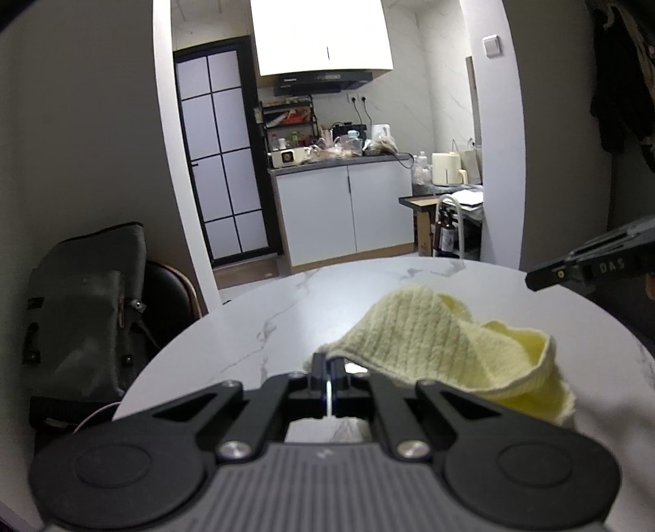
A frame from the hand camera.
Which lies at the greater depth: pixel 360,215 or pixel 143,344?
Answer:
pixel 360,215
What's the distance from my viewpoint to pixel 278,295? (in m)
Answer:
0.424
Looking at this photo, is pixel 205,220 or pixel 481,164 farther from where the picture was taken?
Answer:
pixel 205,220
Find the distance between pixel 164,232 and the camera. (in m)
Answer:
0.695
